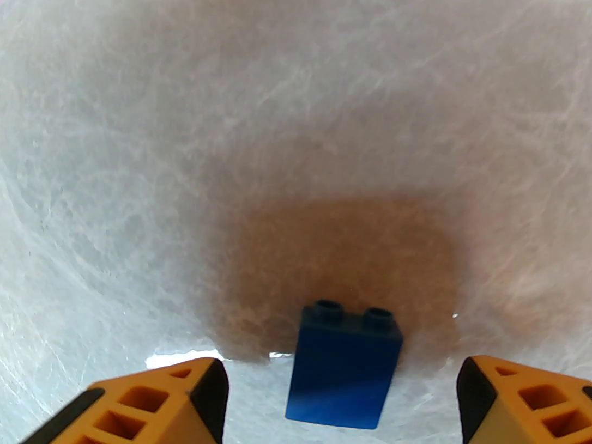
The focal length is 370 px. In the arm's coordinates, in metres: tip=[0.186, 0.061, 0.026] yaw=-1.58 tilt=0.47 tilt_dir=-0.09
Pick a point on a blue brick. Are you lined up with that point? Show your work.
Blue brick: pixel (344, 371)
Where the gripper would land: (339, 351)
Error right in the image ≈ 0.002 m
Error up in the image ≈ -0.007 m
Image right, in the arm's axes = (cos(yaw), sin(yaw)) = (cos(-1.58), sin(-1.58)) = (-0.009, -1.000)
Image up, in the arm's axes = (-sin(yaw), cos(yaw)) = (1.000, -0.009)
Move = error right × image right + error up × image up = 0.002 × (-0.009, -1.000) + (-0.007) × (1.000, -0.009) = (-0.007, -0.002) m
Goal = tip + move = (0.186, 0.061) + (-0.007, -0.002) = (0.179, 0.059) m
Length of the move = √((-0.007)² + (-0.002)²) = 0.007 m
Lined up (within 0.02 m)? 0.007 < 0.02, so yes
